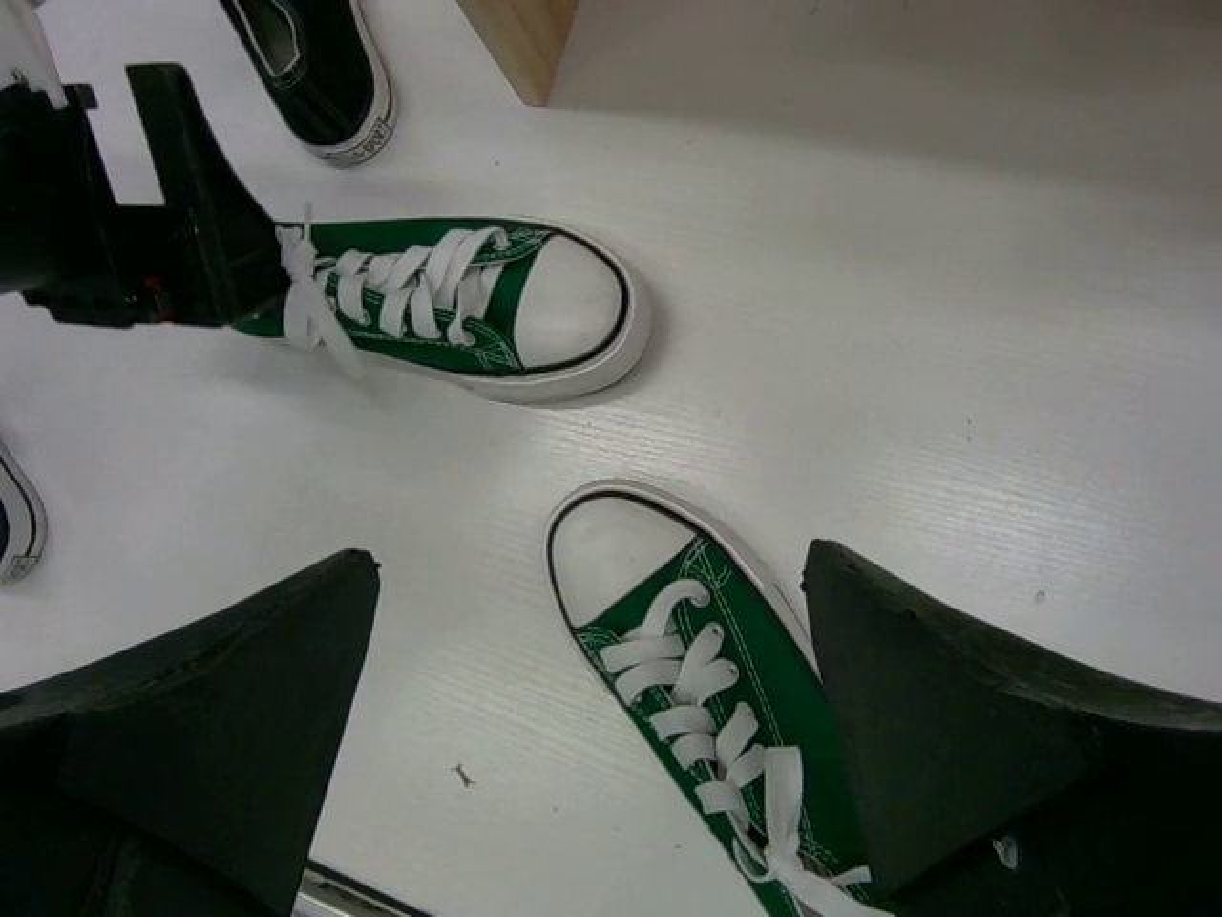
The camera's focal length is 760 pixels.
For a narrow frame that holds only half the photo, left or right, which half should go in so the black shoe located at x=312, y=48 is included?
left
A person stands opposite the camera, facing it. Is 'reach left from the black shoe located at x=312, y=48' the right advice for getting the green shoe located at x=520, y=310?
yes
